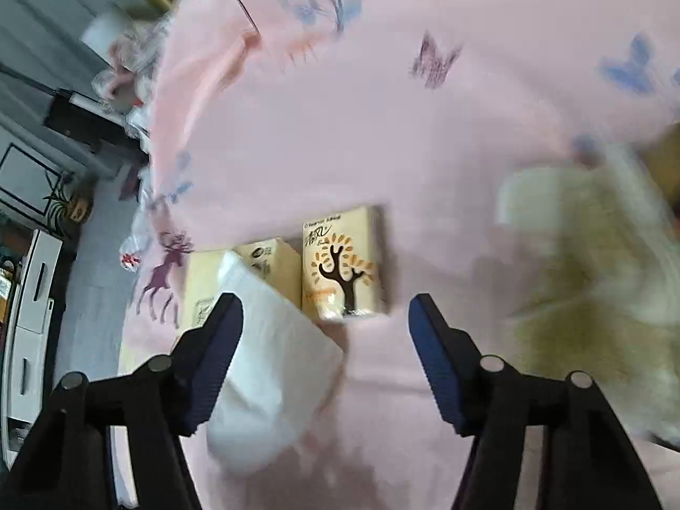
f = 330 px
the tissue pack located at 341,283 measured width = 0.05 m
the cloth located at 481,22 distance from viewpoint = 0.27 m
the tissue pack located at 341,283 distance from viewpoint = 0.20 m
